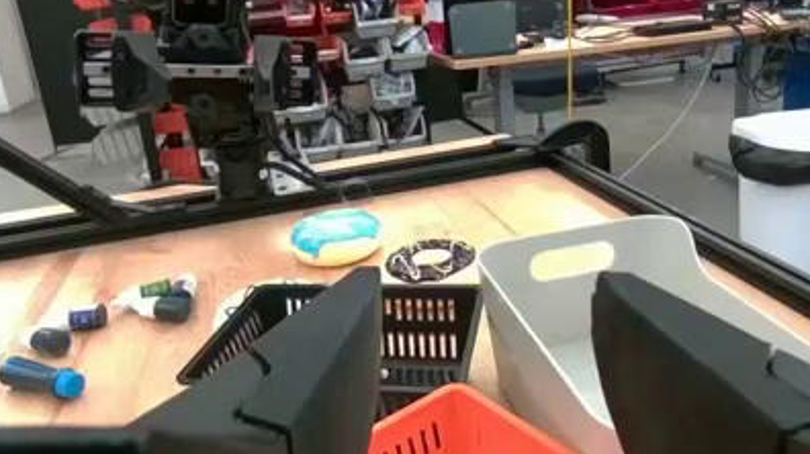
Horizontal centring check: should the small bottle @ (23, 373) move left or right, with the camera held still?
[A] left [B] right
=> [B] right
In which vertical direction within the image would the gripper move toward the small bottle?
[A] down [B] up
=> [A] down
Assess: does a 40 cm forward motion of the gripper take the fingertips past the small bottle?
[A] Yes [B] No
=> [A] Yes
